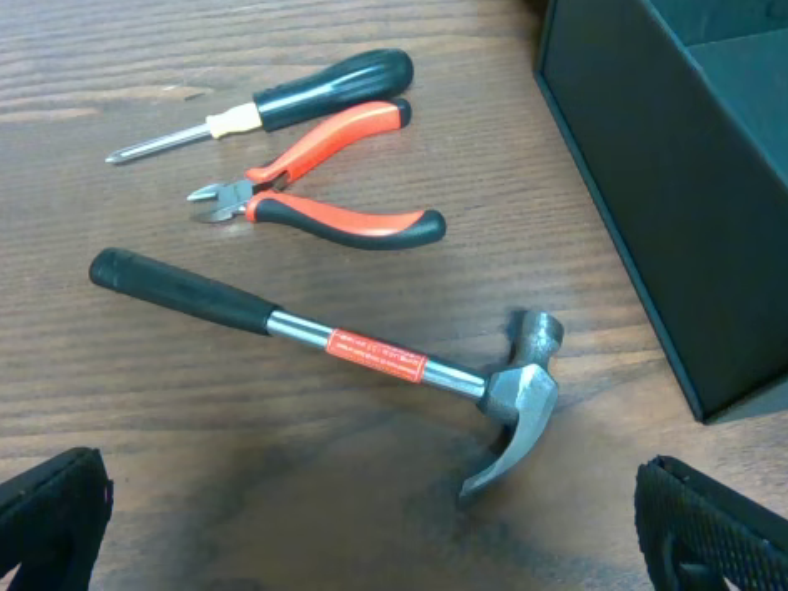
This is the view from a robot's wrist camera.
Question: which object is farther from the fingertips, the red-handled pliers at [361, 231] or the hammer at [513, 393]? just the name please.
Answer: red-handled pliers

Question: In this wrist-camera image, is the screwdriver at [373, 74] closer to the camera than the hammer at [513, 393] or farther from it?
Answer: farther

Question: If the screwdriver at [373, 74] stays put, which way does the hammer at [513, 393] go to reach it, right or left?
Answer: left

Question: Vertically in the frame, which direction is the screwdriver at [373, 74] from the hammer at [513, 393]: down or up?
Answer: up

